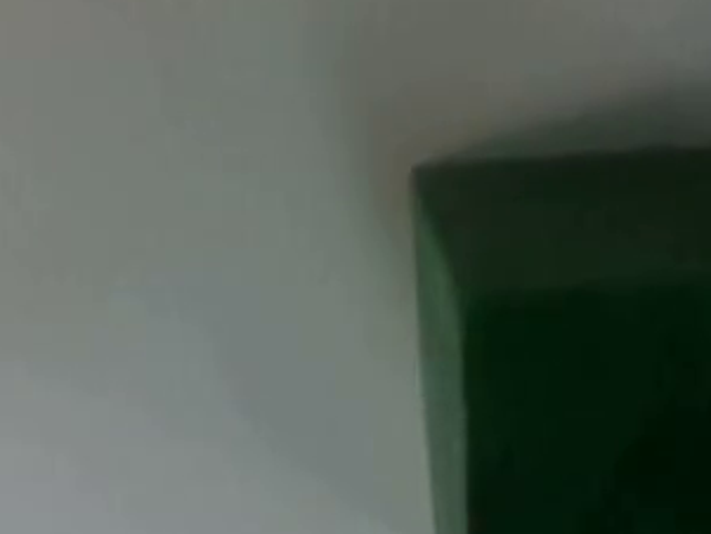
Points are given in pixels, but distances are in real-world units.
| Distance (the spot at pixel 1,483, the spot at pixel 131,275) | 0.030 metres |
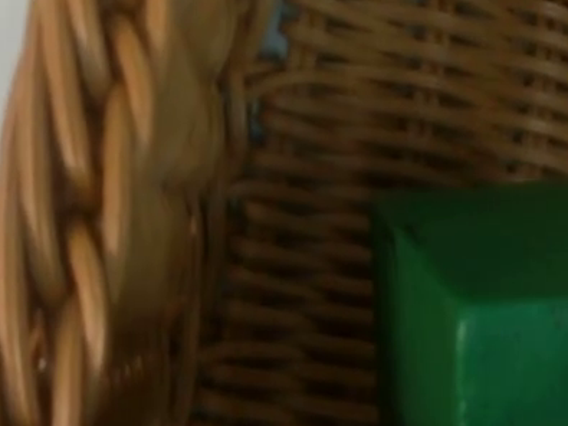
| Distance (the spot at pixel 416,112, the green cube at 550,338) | 0.080 metres |
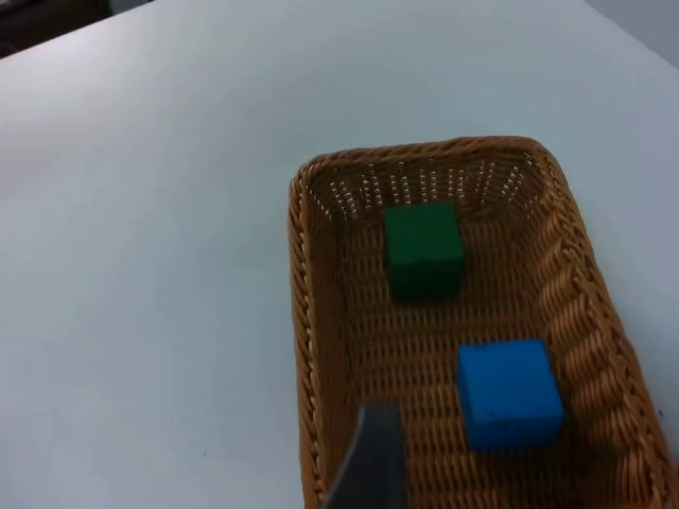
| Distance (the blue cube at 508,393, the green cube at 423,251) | 0.110 metres |
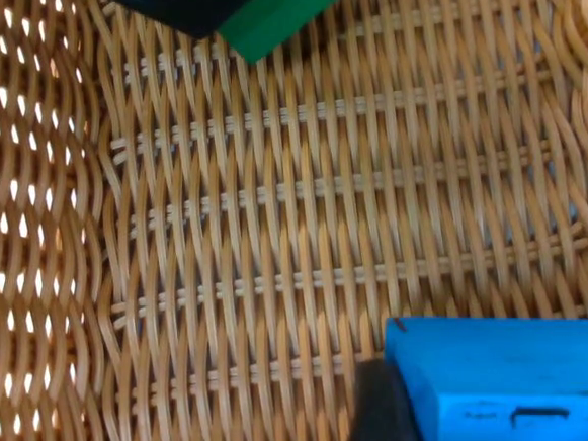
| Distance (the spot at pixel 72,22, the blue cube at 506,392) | 0.160 metres |
